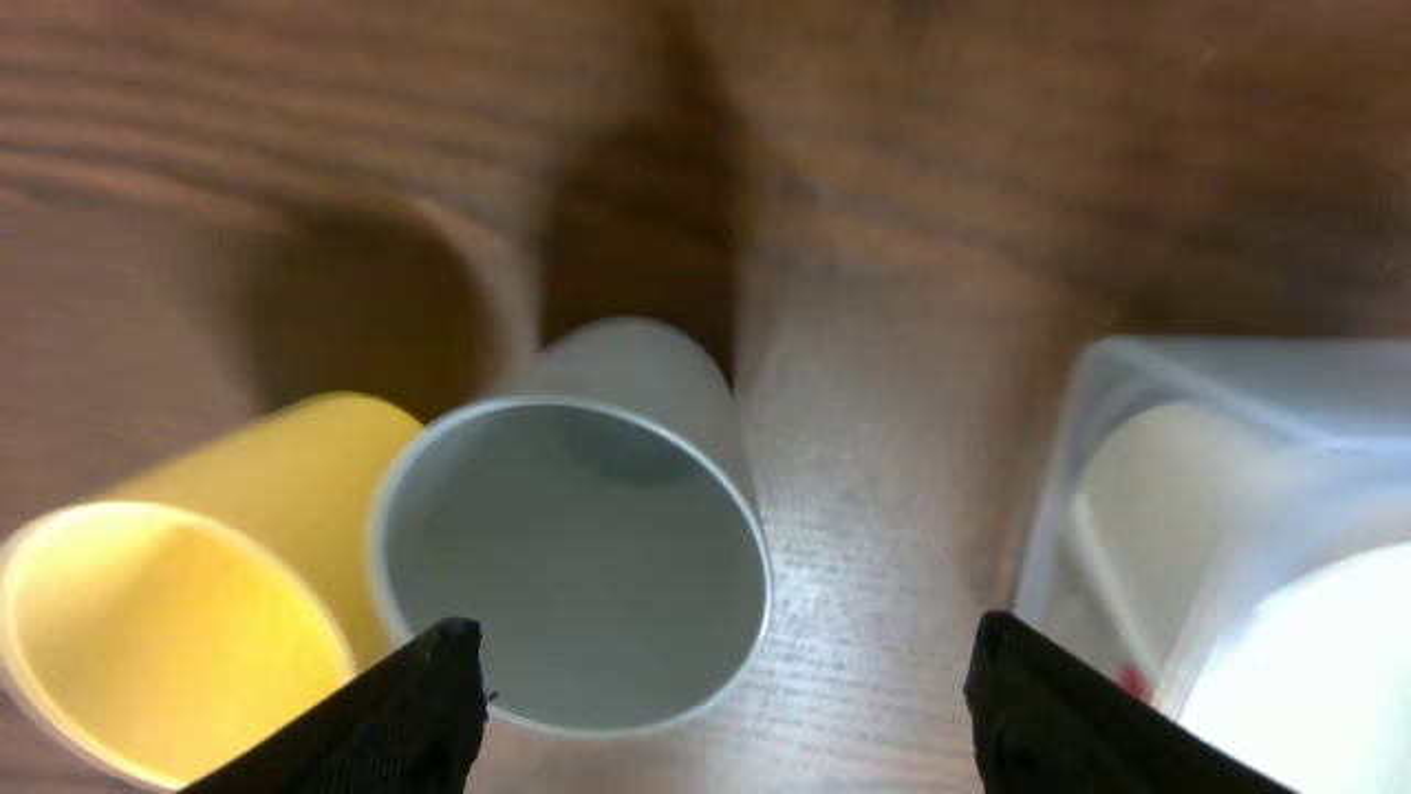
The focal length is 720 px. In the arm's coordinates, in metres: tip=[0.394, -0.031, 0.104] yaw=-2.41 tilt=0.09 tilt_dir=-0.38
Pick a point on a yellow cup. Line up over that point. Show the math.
Yellow cup: pixel (188, 618)
Where the gripper would land: (732, 394)
Error right in the image ≈ -0.136 m
Error up in the image ≈ -0.053 m
Image right, in the arm's axes = (cos(yaw), sin(yaw)) = (cos(-2.41), sin(-2.41)) = (-0.744, -0.668)
Image up, in the arm's axes = (-sin(yaw), cos(yaw)) = (0.668, -0.744)
Move = error right × image right + error up × image up = -0.136 × (-0.744, -0.668) + (-0.053) × (0.668, -0.744) = (0.066, 0.130) m
Goal = tip + move = (0.394, -0.031) + (0.066, 0.130) = (0.460, 0.099) m
Length of the move = √(0.066² + 0.130²) = 0.146 m
Lined up before the move (within 0.02 m)? 0.146 ≥ 0.02, so no
